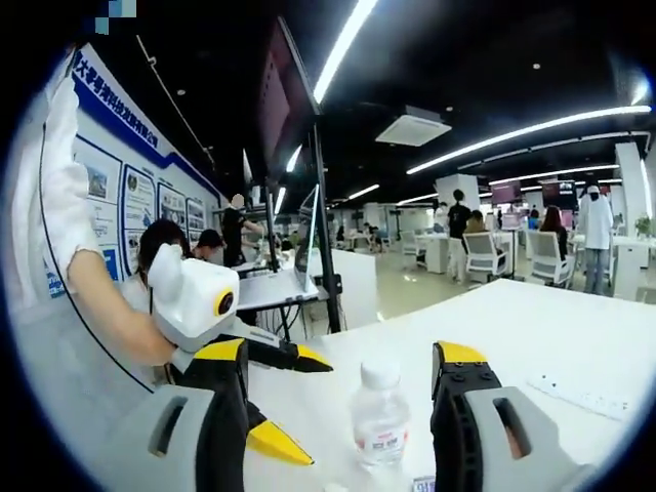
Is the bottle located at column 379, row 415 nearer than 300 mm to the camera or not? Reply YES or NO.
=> YES
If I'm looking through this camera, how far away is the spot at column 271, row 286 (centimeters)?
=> 61 cm
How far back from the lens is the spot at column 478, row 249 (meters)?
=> 2.34 m
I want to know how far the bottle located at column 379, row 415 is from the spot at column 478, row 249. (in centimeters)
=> 281 cm
